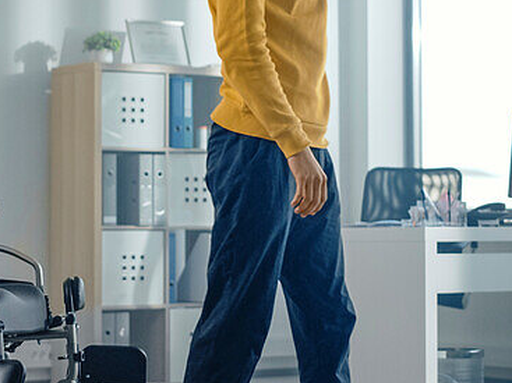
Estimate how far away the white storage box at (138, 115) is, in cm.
639.5
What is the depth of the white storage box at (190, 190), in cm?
653.9
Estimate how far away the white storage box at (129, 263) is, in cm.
634.8
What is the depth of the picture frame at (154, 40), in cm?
669.1
